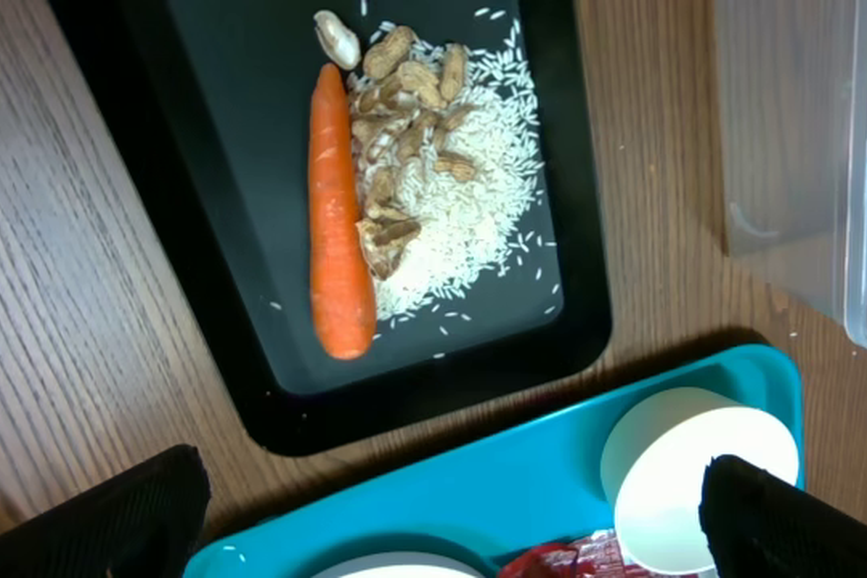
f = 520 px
How much should the hand move up or down, in its own frame, to line up with the teal plastic serving tray located at (503,496) in millimetres? No need to be exact.

Down 199 millimetres.

What planar nudge makes the fingers point straight at the shallow black rectangular tray located at (199,66) in millimetres? No need to be exact.

Left 111 millimetres / up 61 millimetres.

how far forward along the tool axis is the shallow black rectangular tray located at (199,66) relative to the finger tips
(Unit: millimetres) No need to be exact.

Around 174 millimetres.

How far is it from the fingertips to the carrot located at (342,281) in millimetres? No need to be exact.

Around 161 millimetres.

is the teal plastic serving tray located at (503,496) more right than the gripper fingers

Yes.

How far off is the teal plastic serving tray located at (503,496) from whoever took this picture in millimetres? No need to be exact.

Around 341 millimetres.

